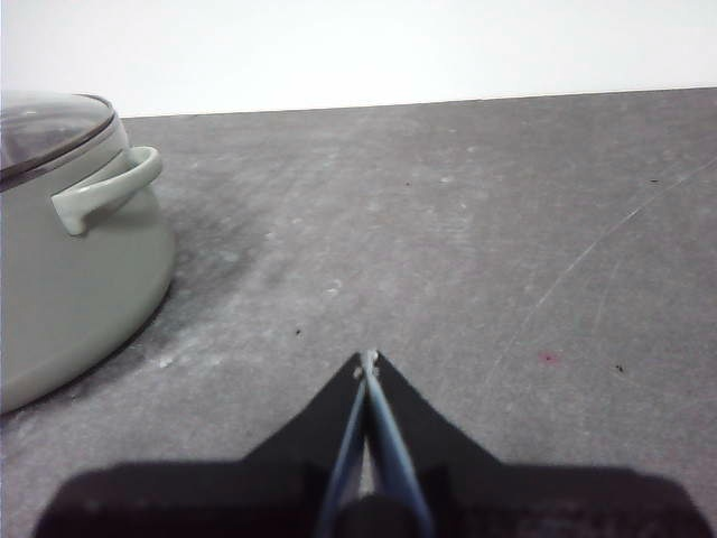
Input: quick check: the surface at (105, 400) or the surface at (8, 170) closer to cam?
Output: surface at (8, 170)
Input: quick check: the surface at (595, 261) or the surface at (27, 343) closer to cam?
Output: surface at (27, 343)
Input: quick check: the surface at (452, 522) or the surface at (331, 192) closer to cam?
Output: surface at (452, 522)
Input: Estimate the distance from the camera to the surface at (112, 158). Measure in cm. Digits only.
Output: 30.9
